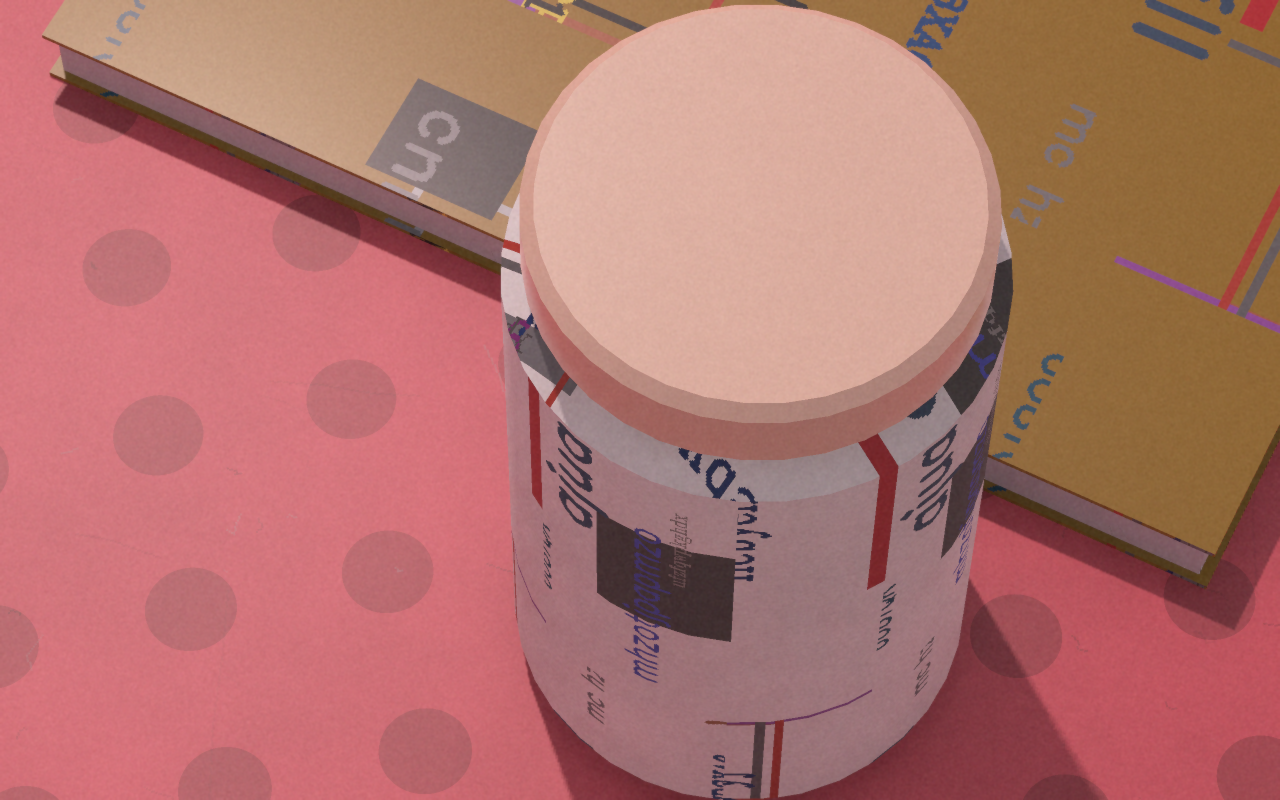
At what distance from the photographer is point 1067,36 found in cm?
79.7

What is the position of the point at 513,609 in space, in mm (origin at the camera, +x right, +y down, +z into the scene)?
(-21, 34, 761)

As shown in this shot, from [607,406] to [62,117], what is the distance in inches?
7.60

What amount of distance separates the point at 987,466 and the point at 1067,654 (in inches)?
1.34

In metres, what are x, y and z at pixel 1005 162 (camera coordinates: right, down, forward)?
(0.061, -0.040, 0.786)

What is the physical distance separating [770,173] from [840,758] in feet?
0.405

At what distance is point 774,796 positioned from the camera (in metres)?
0.739

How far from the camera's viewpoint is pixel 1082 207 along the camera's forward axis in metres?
0.782

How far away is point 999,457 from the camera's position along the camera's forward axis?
76.0cm

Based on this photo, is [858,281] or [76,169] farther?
[76,169]

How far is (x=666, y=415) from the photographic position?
0.635 metres

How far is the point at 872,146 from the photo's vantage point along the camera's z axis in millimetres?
649

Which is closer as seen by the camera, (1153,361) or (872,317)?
(872,317)

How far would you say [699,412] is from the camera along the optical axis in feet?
2.072

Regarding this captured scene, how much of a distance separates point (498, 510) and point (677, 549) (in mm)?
110

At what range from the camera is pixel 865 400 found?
63.2cm

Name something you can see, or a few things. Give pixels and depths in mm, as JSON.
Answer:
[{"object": "jar", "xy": [750, 396], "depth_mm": 631}]

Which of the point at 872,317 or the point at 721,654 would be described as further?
the point at 721,654
